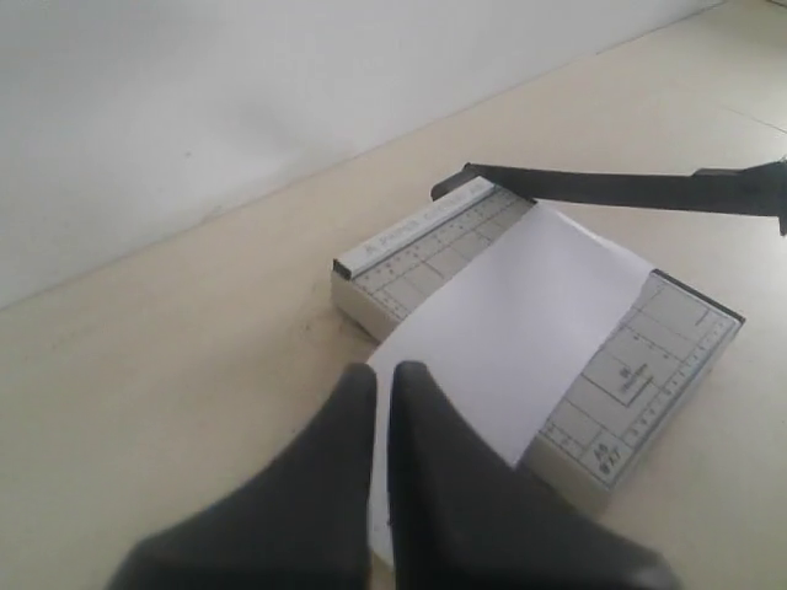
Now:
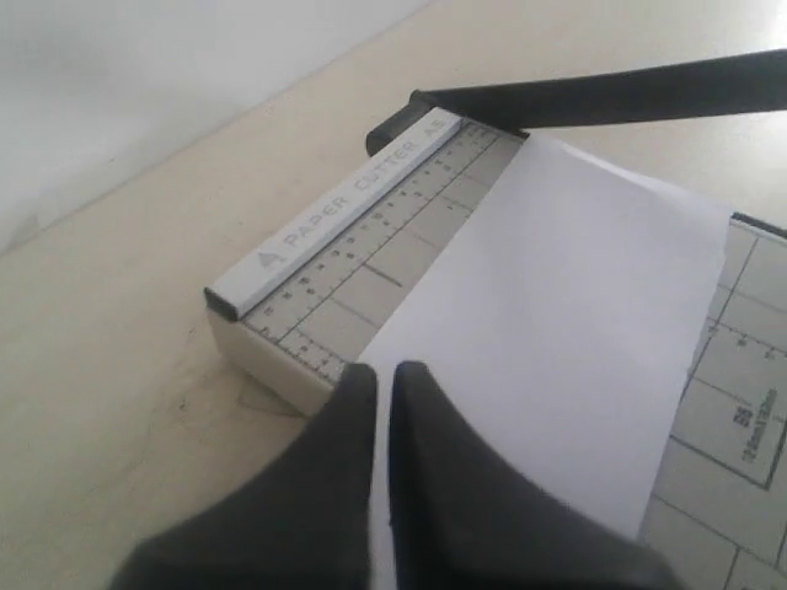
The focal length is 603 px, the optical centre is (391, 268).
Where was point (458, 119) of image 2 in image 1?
[492, 186]
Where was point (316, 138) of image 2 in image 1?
[396, 182]
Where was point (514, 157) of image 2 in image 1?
[524, 215]
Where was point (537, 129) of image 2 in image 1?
[543, 200]
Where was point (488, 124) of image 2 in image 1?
[512, 191]
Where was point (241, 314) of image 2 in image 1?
[352, 276]
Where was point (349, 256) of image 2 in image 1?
[415, 256]
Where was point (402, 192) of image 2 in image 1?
[451, 225]
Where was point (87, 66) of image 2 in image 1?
[269, 119]
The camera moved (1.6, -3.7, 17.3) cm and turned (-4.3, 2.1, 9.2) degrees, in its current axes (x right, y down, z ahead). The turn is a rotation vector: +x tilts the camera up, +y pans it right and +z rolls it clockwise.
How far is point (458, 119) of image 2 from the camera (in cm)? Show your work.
Same point in image 1: (492, 186)
Lens distortion: small
Corrected for the turn = (492, 186) rotated by (4.3, -2.1, -9.2) degrees = (453, 127)
Parallax in y = 127 - 119 = 8 px, too small to triangulate
Estimated depth ~ 31.9 cm
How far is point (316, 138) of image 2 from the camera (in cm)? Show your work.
Same point in image 1: (396, 182)
Lens distortion: small
Corrected for the turn = (396, 182) rotated by (4.3, -2.1, -9.2) degrees = (356, 137)
Parallax in x = 356 - 316 = 40 px
Pixels from centre = 356 - 391 = -35 px
Depth = (focal length * move right - pixels from centre * move ahead) / parallax = (603 * 1.6 - (-35) * 17.3) / 40 = (964.8 - (-605.5)) / 40 = 1570.3 / 40 = 39.3 cm
